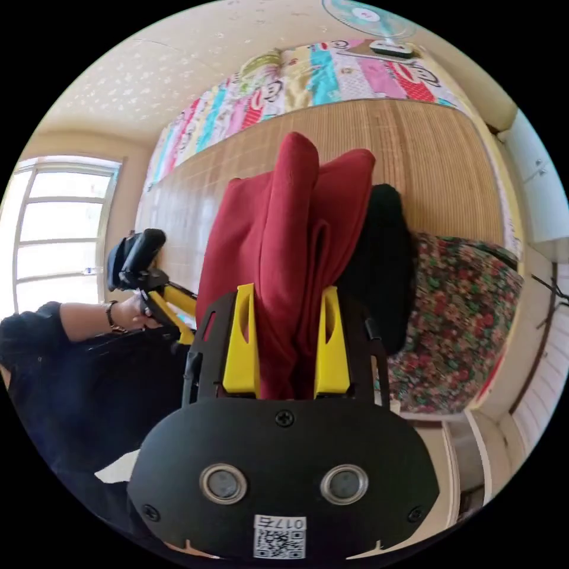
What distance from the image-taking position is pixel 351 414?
0.143 feet

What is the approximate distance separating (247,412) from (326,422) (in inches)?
1.03

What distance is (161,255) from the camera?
742mm

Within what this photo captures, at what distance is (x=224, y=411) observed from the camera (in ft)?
0.147

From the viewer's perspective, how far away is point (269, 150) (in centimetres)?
38.8

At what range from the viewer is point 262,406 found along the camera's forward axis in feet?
0.153

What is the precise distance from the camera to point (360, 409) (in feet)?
0.147

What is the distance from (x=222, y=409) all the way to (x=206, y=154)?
2.818ft

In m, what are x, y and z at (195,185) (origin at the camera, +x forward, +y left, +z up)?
(0.571, 0.367, 0.437)

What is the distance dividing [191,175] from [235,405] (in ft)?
2.874

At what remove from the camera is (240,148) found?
446mm

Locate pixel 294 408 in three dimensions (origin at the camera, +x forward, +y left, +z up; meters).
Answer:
(0.046, -0.004, -0.040)

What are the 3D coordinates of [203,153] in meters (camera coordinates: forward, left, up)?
(0.554, 0.360, 0.617)

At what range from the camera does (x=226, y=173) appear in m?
0.479

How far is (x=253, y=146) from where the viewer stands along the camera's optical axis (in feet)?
1.371
